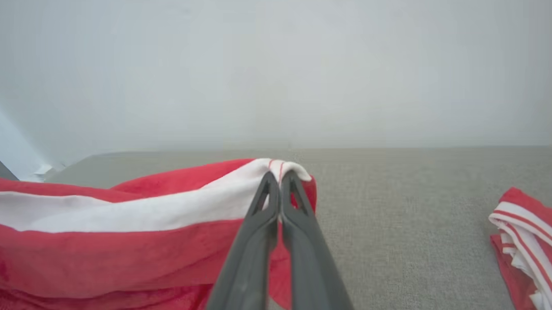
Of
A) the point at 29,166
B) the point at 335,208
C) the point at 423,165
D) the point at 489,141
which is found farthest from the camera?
the point at 29,166

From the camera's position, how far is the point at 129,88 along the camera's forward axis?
703mm

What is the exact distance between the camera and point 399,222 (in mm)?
269

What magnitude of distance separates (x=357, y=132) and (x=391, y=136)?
3.03 inches

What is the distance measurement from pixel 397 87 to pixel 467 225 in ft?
1.110

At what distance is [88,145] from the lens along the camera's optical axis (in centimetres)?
88.8

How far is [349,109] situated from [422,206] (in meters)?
0.323

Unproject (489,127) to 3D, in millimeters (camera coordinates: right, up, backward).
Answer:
(440, 58, -487)

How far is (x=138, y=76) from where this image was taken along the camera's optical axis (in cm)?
67.8

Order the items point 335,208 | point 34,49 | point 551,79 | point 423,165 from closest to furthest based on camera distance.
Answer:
point 335,208, point 423,165, point 551,79, point 34,49

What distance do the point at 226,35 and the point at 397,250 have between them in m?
0.529

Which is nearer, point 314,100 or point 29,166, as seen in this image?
point 314,100

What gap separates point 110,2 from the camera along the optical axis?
0.592m

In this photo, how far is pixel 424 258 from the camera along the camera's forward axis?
0.228m

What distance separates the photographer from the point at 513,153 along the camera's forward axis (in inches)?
13.68

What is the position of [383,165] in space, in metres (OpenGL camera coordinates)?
(0.163, -0.016, -0.369)

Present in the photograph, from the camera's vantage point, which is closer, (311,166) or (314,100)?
(311,166)

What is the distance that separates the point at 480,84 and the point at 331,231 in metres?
0.433

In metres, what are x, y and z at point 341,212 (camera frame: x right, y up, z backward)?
(0.081, -0.071, -0.300)

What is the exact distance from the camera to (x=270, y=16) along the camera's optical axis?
1.679ft

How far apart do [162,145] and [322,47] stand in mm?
556

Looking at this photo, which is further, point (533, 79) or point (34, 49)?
point (34, 49)

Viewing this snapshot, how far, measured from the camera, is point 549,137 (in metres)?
0.457
